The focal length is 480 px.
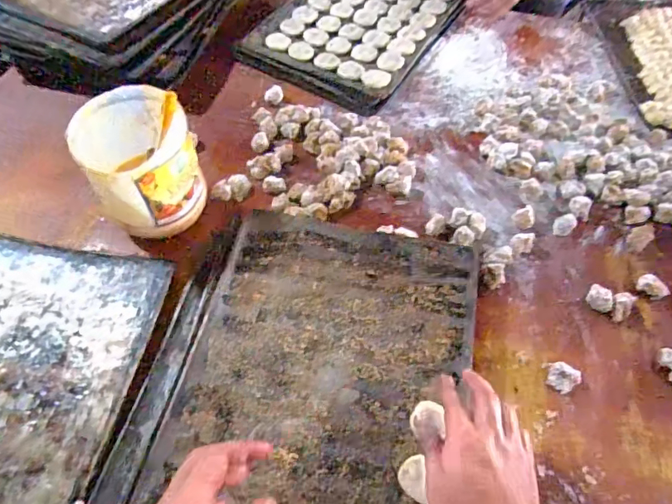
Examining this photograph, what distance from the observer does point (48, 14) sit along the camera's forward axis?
0.875 metres

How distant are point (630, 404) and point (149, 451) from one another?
583 millimetres

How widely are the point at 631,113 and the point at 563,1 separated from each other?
370 millimetres

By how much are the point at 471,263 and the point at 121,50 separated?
0.706 metres

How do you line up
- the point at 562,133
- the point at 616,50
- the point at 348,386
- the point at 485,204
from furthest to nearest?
the point at 616,50
the point at 562,133
the point at 485,204
the point at 348,386

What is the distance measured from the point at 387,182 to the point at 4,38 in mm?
753

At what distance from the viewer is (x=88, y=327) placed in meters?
0.639

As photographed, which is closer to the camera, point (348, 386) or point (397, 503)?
point (397, 503)

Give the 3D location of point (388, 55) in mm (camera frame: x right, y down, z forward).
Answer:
(102, -382, 927)

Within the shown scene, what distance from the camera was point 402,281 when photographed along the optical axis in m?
0.643

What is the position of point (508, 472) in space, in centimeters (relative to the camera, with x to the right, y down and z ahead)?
(14.9, 19.1, 42.3)

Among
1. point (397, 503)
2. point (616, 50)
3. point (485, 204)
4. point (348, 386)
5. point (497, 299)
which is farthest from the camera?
point (616, 50)

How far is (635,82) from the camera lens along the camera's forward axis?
0.942 m

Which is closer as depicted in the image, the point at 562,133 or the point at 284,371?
the point at 284,371

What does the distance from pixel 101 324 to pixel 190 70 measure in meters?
0.488

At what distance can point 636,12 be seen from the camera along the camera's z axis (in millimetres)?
1058

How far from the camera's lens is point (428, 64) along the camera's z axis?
3.142 ft

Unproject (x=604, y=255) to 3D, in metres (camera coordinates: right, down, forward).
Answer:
(0.400, 0.005, 0.722)

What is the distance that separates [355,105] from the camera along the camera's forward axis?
0.887 meters

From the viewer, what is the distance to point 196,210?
728mm

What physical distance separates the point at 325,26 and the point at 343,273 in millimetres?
609

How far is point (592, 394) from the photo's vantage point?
60.5 cm

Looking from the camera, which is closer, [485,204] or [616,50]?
[485,204]
